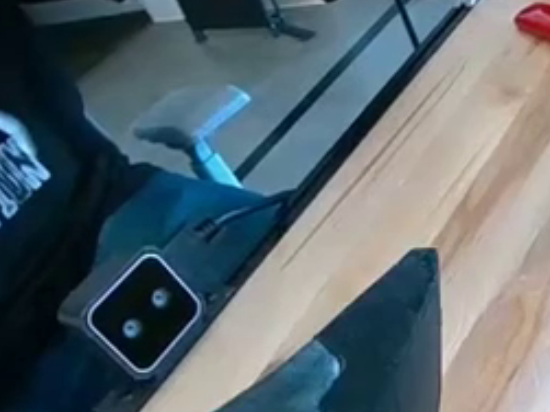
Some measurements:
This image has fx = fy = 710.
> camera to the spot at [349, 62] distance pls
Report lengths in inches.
Approximately 92.8 in.
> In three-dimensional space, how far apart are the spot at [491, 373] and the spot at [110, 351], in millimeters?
Looks like 171 mm.
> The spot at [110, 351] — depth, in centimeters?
It's 34.3 cm away.
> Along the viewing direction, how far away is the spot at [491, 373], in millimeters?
That's 262 mm.
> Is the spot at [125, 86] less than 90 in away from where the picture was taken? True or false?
false
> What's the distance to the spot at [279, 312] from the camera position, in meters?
Around 0.357 m.
